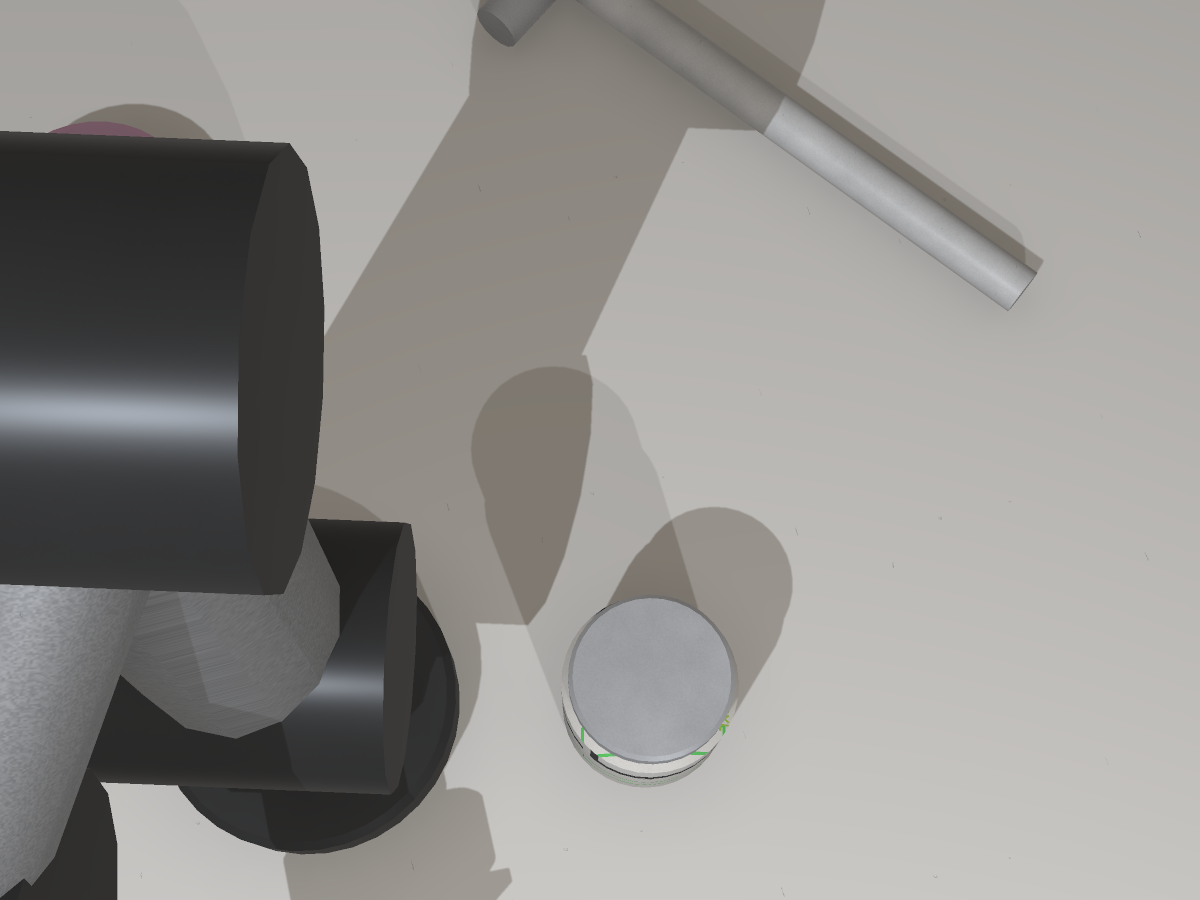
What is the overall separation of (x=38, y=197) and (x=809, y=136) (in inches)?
23.23

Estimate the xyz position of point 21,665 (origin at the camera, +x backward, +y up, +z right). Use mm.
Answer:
(-409, -52, -141)

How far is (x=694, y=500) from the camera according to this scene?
86.3cm

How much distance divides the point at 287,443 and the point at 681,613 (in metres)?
0.364

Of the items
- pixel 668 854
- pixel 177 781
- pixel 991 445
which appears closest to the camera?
pixel 177 781

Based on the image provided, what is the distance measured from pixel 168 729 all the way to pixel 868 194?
46.7 cm

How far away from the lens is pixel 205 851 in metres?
0.811

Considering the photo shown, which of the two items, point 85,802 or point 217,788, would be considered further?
point 217,788

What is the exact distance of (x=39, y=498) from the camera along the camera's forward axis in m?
0.362

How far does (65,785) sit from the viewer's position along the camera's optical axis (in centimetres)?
45.7

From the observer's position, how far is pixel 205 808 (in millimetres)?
783

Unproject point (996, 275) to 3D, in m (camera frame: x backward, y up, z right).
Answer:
(-0.875, 0.091, 0.206)

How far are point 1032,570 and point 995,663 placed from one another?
5.2 cm

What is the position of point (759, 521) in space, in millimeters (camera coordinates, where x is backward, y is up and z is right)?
(-860, -37, 81)

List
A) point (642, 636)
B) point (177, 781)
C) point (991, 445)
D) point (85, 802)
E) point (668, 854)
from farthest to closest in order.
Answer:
1. point (991, 445)
2. point (668, 854)
3. point (642, 636)
4. point (177, 781)
5. point (85, 802)

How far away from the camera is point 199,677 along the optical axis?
1.775 feet

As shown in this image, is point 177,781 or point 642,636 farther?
point 642,636

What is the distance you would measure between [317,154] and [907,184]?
318 mm

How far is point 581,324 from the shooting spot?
0.890 meters

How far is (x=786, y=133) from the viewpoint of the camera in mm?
899

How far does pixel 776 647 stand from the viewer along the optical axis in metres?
0.842

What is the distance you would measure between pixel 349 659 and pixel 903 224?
16.40 inches
